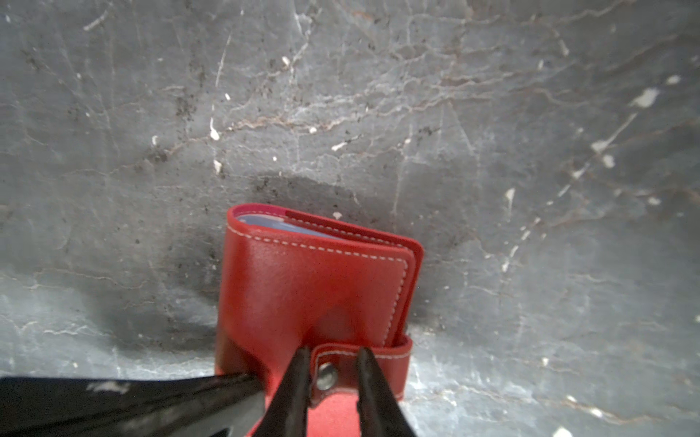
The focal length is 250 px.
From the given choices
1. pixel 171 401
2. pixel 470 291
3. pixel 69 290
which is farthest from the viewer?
pixel 69 290

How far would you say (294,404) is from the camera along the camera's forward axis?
0.065 meters

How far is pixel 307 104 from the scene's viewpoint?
0.312ft

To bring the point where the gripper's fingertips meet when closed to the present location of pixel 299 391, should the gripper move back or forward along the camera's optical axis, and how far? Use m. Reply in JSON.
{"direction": "back", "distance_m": 0.024}

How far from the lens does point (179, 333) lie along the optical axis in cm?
12.6

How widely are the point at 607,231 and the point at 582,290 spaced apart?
0.023 metres

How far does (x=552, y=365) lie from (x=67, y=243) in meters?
0.234

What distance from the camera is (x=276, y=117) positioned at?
0.098 metres

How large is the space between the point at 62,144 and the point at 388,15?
0.499 ft

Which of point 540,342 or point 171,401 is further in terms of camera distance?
point 540,342

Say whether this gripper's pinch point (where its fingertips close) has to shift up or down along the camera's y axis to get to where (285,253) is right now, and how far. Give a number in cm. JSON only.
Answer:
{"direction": "up", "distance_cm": 3.9}

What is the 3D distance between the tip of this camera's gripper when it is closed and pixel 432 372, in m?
0.050

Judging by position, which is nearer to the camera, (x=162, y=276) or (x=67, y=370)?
(x=162, y=276)

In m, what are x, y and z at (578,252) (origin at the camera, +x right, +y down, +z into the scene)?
(0.092, 0.012, 0.093)

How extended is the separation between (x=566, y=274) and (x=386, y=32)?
10.9 cm

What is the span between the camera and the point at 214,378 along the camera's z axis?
94 mm

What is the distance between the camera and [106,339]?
0.440ft

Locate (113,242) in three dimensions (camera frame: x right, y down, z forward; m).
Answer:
(-0.109, 0.011, 0.121)

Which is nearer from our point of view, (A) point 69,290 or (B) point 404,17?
(B) point 404,17

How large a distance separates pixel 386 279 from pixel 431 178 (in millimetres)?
40

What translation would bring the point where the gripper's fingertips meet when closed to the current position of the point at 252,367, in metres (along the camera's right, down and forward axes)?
(-0.032, 0.006, 0.004)

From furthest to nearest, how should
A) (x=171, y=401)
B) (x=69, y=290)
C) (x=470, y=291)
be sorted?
1. (x=69, y=290)
2. (x=470, y=291)
3. (x=171, y=401)

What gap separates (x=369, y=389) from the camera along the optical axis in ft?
0.230

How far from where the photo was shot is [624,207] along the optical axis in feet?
0.287

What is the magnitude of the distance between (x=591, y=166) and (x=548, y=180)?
1.4cm

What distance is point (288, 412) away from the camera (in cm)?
6.3

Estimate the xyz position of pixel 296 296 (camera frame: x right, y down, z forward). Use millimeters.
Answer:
(-14, 26, 88)
